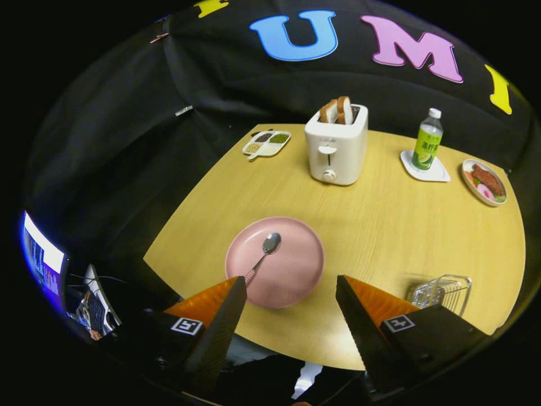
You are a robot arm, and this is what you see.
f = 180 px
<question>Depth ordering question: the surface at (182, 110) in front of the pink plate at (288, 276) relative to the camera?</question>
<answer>no</answer>
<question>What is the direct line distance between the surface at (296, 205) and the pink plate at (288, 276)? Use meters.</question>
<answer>Roughly 0.192 m.</answer>
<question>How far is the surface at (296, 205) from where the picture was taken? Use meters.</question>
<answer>Around 0.433 m.</answer>
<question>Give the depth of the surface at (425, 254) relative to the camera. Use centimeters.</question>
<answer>The surface at (425, 254) sits about 25.3 cm away.</answer>
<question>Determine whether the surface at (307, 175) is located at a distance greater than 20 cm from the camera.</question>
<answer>yes</answer>
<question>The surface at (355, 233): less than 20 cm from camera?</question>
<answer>no</answer>
